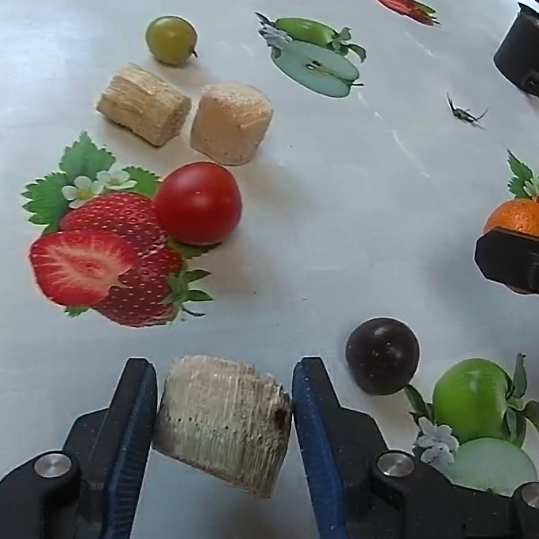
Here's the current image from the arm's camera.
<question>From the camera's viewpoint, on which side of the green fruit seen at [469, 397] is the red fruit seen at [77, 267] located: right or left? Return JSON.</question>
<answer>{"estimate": "left"}</answer>
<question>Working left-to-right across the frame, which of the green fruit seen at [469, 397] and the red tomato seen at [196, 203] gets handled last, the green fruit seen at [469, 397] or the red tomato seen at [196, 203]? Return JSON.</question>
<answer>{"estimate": "the green fruit"}</answer>
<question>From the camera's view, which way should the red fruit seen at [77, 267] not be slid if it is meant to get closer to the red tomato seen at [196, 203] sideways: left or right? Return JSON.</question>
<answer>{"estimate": "left"}</answer>
